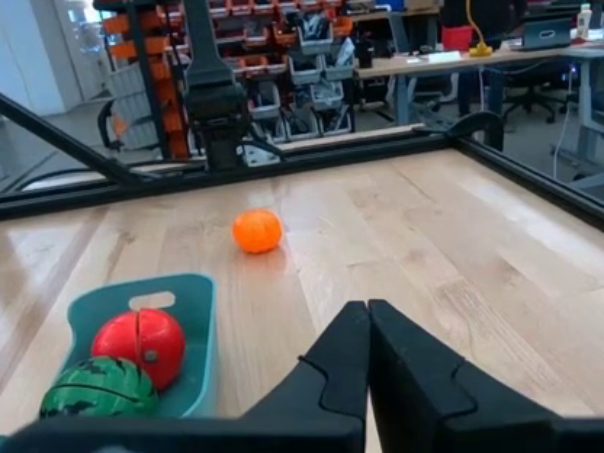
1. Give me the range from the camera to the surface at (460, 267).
16.5 in.
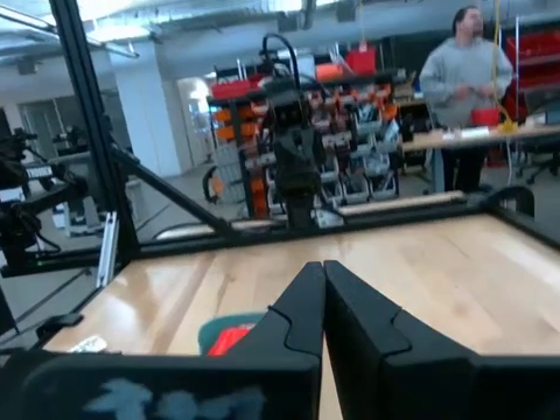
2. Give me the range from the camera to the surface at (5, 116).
177.2 in.
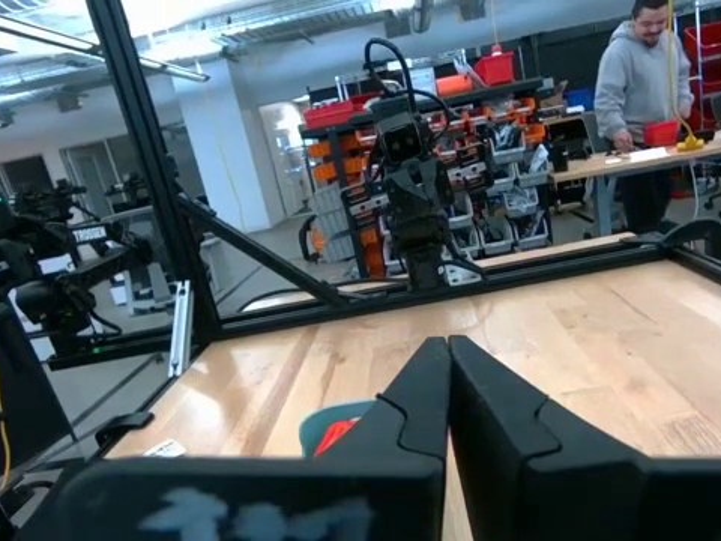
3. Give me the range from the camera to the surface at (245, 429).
19.9 in.
